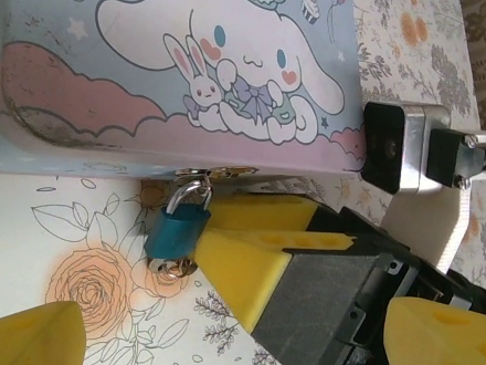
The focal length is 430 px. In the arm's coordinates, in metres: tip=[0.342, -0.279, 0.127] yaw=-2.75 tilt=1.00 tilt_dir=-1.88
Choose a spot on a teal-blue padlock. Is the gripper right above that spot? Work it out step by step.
Teal-blue padlock: pixel (178, 227)
Where the gripper would land: (39, 299)
Offset right in the picture ≈ 0.042 m
Offset up in the picture ≈ 0.028 m
Picture right, in the arm's axes = (cos(yaw), sin(yaw)) = (cos(-2.75), sin(-2.75)) = (-0.924, -0.382)
Picture up, in the arm's axes = (-sin(yaw), cos(yaw)) = (0.382, -0.924)
Move = offset right · picture right + offset up · picture up = 0.042 · (-0.924, -0.382) + 0.028 · (0.382, -0.924) = (-0.028, -0.042) m
New position = tip + move = (0.342, -0.279) + (-0.028, -0.042) = (0.314, -0.321) m
Length of the move = √((-0.028)² + (-0.042)²) = 0.050 m
Lined up (within 0.02 m)? 0.050 ≥ 0.02, so no
